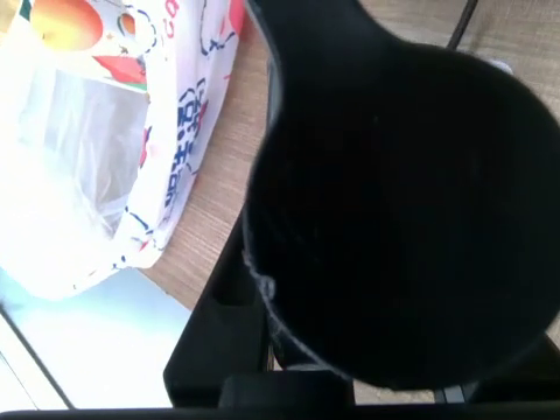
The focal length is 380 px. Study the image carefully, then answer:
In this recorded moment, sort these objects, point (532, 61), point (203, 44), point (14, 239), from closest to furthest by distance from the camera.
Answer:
1. point (532, 61)
2. point (203, 44)
3. point (14, 239)

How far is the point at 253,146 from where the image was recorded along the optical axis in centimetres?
30.5

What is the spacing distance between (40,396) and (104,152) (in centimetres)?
238.0

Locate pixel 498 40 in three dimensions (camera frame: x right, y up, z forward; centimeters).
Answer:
(11.8, 9.2, 19.7)

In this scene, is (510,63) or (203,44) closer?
(510,63)

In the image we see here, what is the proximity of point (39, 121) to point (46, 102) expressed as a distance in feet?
0.060

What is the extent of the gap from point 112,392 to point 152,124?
1.913m

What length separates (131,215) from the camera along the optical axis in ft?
0.907

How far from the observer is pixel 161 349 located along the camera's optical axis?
162.5 centimetres

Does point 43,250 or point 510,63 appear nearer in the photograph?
point 510,63

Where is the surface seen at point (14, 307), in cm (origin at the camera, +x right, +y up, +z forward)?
(-168.3, -62.0, 253.7)

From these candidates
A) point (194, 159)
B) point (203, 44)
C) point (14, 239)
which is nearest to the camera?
point (203, 44)

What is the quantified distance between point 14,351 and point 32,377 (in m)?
0.239

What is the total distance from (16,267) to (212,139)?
0.647ft

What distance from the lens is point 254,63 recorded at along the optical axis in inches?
12.06

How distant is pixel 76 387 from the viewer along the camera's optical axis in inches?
78.67

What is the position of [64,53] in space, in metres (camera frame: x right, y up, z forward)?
(-0.153, 0.112, 0.281)

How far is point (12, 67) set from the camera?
326 mm

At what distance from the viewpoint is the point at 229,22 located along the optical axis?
0.256 metres

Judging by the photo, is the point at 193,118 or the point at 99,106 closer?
the point at 193,118

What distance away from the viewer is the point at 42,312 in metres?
2.296

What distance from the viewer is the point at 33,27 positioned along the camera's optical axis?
10.22 inches

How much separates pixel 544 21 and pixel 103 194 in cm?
37.2
